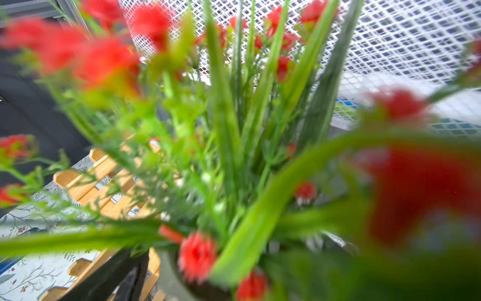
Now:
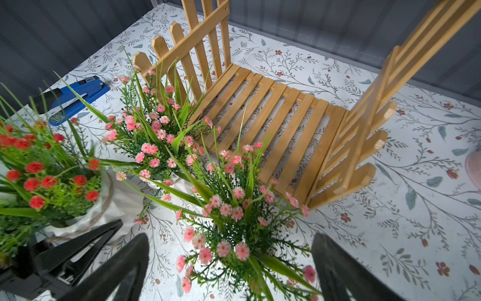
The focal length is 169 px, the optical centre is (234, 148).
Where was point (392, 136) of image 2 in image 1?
out of view
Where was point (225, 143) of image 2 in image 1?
out of view
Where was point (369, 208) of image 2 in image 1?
out of view
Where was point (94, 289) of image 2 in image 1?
on the gripper
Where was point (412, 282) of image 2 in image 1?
out of view
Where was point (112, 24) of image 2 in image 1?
[75, 148]
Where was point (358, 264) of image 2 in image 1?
on the gripper
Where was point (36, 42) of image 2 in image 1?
out of view
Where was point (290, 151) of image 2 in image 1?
out of view
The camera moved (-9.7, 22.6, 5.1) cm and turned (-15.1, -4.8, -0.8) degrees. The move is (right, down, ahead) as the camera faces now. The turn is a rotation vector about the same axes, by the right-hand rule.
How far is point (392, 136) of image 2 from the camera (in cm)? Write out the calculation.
Same point in image 1: out of view, so can't triangulate
Depth by eye: about 33.6 cm
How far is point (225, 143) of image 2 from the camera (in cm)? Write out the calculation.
Same point in image 1: out of view, so can't triangulate
Depth by eye: about 33.4 cm
